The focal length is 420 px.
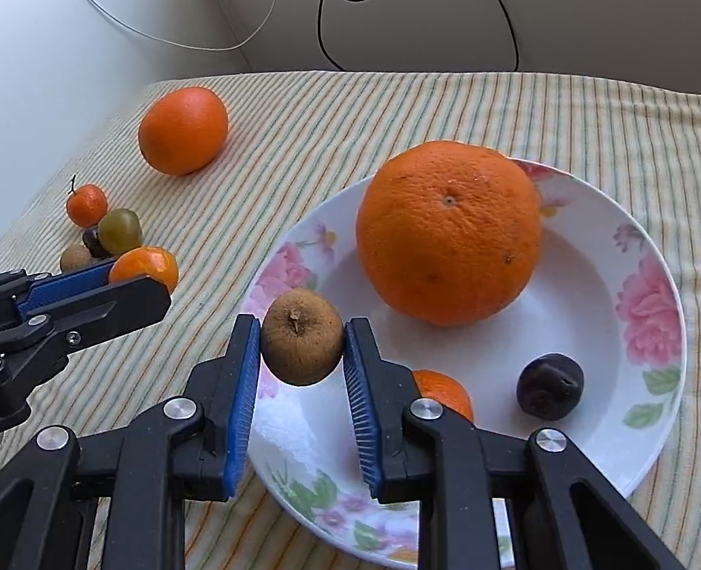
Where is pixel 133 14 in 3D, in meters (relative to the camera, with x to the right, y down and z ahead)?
(-0.273, -0.342, 0.404)

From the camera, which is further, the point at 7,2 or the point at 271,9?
the point at 271,9

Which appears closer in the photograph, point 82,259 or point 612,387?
point 612,387

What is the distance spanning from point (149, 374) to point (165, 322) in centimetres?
3.2

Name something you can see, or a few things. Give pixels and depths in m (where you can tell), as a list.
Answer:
- small tangerine [444, 393]
- brown kiwi-like fruit [301, 336]: 0.111 m
- dark plum [550, 384]: 0.130 m

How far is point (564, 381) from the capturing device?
12.8 centimetres

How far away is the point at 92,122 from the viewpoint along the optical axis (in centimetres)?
41.1

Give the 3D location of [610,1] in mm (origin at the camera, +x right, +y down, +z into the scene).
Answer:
(297, -283, 309)

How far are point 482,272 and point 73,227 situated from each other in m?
0.336

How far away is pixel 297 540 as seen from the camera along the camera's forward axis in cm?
14.0

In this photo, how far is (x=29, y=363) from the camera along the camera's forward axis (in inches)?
3.46

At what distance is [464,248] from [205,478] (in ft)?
0.341

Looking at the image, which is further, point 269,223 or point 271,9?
point 271,9

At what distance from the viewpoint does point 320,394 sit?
0.162 meters

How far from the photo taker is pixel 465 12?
401 mm

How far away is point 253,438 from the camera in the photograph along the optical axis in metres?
0.137

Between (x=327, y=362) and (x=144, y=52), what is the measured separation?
1.730 feet

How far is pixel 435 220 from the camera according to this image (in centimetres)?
13.8
